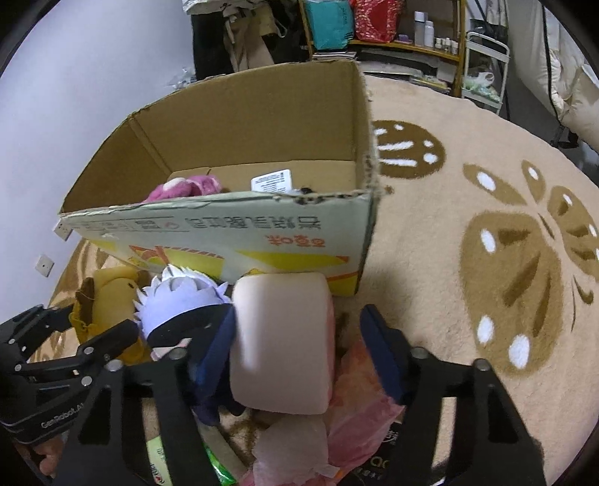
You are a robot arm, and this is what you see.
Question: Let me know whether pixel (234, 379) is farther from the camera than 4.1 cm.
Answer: yes

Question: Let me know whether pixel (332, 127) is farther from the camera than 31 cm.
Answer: no

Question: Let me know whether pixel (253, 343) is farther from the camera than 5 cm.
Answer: yes

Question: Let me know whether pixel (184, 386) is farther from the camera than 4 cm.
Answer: yes

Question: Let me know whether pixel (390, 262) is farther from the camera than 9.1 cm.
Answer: yes

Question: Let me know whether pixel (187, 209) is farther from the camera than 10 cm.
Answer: no

